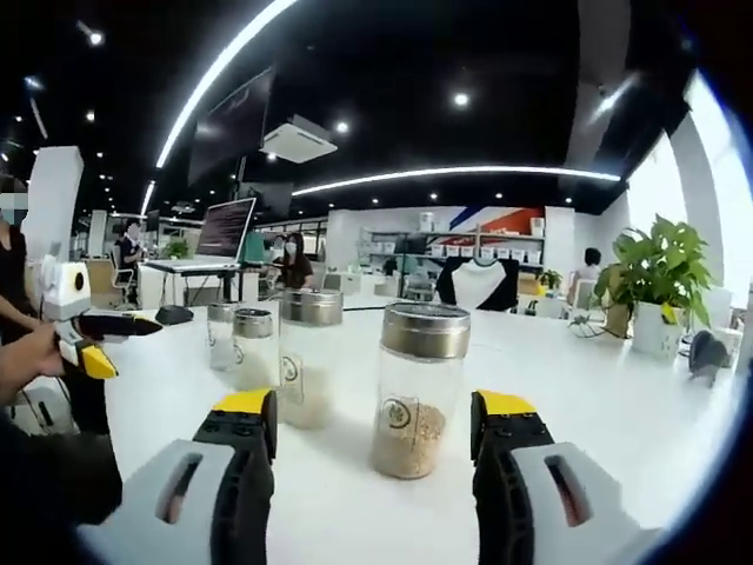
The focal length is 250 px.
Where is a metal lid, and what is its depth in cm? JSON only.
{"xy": [310, 306], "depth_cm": 18.1}
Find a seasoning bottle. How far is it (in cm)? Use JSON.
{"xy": [425, 336], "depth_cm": 12.6}
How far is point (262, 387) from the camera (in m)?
0.228
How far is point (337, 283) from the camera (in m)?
3.730
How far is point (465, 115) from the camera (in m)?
2.532
